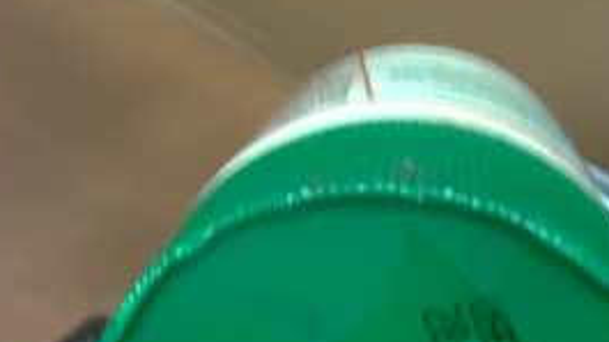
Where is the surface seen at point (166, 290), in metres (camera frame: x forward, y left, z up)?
(0.074, 0.012, -0.011)

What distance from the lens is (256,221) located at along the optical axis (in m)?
0.07

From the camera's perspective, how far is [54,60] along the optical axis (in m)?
0.73

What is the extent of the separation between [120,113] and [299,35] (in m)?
0.17

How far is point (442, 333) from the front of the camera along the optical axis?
7.0cm

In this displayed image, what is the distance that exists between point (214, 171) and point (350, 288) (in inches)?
21.62

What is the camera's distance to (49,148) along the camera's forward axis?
0.66 metres

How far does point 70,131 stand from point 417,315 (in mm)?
633

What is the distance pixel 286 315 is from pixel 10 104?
26.84 inches

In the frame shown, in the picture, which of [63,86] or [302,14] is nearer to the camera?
[302,14]

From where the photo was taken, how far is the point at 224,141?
634 millimetres

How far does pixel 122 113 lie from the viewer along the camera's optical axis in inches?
26.46

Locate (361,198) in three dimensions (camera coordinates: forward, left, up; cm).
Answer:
(6.8, -0.5, -0.2)

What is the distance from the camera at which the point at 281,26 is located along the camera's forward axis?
0.68 metres

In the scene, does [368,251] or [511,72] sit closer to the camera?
[368,251]

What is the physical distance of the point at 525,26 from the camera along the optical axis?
1.509 ft

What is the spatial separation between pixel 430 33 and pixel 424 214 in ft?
1.59

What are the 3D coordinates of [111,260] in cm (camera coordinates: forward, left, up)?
(57.5, 13.6, -6.3)

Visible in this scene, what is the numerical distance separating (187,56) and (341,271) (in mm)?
660

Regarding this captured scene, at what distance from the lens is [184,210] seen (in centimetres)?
59.4

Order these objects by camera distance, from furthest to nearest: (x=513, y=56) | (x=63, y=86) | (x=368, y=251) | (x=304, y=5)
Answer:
1. (x=63, y=86)
2. (x=304, y=5)
3. (x=513, y=56)
4. (x=368, y=251)

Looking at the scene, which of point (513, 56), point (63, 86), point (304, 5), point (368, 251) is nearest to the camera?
point (368, 251)
